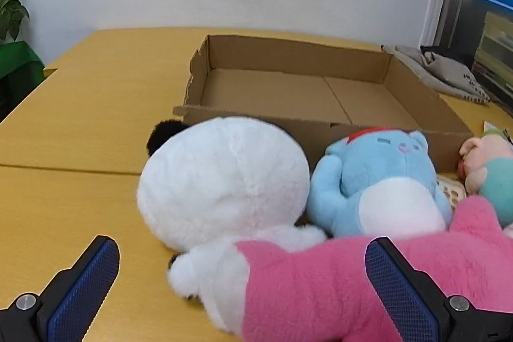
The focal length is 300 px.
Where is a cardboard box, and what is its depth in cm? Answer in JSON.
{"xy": [323, 94], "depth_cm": 60.0}
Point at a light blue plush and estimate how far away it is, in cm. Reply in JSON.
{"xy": [347, 168], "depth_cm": 30.3}
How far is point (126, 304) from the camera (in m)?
0.24
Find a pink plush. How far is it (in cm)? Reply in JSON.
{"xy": [280, 299], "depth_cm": 16.6}
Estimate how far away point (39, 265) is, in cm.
25.1
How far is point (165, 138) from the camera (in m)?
0.29
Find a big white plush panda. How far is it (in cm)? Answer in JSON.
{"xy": [221, 181], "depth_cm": 22.5}
